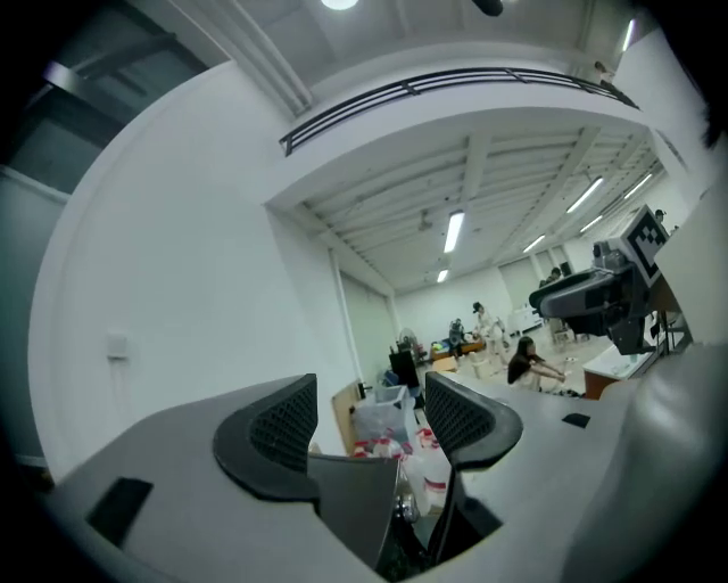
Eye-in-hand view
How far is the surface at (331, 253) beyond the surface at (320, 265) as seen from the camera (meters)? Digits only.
0.37
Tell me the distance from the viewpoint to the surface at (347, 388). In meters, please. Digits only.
1.59
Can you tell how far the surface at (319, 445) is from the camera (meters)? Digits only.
0.97
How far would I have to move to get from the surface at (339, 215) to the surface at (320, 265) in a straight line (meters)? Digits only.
0.69
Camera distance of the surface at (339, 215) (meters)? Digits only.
2.05
